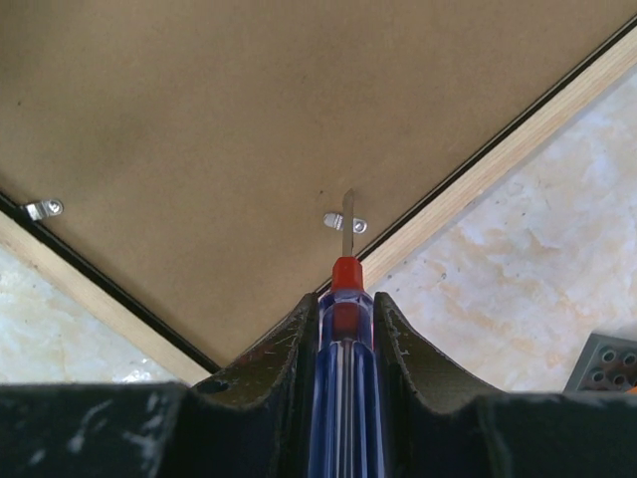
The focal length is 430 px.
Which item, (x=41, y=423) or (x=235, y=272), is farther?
(x=235, y=272)

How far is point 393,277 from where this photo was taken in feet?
0.82

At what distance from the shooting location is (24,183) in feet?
0.73

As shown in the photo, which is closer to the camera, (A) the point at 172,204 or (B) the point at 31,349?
(A) the point at 172,204

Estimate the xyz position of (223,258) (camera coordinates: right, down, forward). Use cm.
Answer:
(-5.0, 1.0, 23.4)

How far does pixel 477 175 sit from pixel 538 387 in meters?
0.16

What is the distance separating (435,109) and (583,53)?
0.08m

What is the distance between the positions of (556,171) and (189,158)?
0.20 m

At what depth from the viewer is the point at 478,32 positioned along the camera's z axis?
19.8 centimetres

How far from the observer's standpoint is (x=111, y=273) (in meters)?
0.24

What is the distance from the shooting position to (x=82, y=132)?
0.699ft

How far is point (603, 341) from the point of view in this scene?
0.26m

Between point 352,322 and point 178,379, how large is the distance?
0.569 ft

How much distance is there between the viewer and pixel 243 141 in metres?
0.21

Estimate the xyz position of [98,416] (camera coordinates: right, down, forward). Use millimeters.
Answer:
(-17, 14, 34)

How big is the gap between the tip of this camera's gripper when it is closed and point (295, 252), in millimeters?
89

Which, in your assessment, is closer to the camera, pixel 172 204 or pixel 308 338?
pixel 308 338

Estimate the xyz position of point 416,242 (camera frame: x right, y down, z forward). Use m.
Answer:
(0.052, 0.002, 0.224)

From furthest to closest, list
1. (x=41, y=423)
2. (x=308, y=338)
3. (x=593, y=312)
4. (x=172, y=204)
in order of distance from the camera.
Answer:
(x=593, y=312)
(x=172, y=204)
(x=308, y=338)
(x=41, y=423)

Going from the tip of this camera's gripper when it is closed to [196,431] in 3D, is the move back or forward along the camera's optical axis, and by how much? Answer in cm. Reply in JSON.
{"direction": "back", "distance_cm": 11.3}

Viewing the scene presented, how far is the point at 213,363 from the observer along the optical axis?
25.8 cm

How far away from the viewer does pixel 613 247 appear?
0.25 m

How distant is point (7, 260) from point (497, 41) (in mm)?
276

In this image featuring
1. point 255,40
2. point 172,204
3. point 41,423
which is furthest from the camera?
point 172,204

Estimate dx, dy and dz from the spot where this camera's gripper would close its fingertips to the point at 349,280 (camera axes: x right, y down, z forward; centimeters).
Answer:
(0.0, -0.7, 0.3)

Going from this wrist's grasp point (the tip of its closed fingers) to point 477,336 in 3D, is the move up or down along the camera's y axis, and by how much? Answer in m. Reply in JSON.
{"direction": "down", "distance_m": 0.040}

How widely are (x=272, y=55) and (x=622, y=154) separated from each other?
0.20 metres
